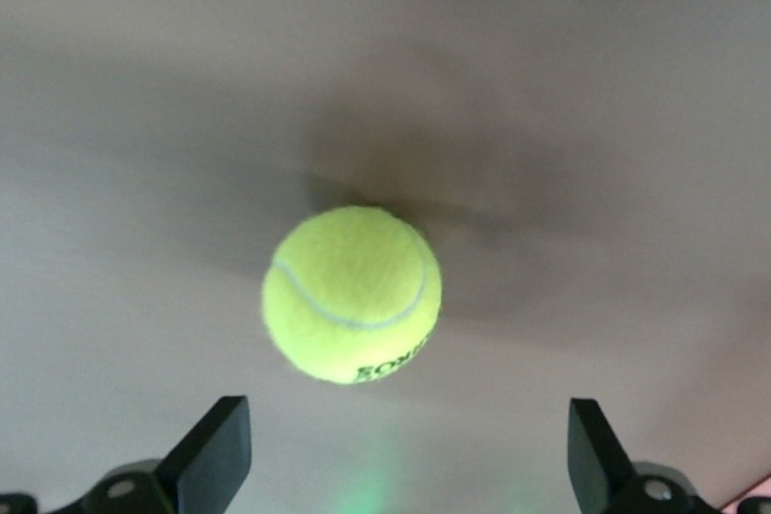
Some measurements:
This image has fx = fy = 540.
1. Can the hand, opened 16 cm, get around the ball at (353,294)? Reply YES or NO.
YES
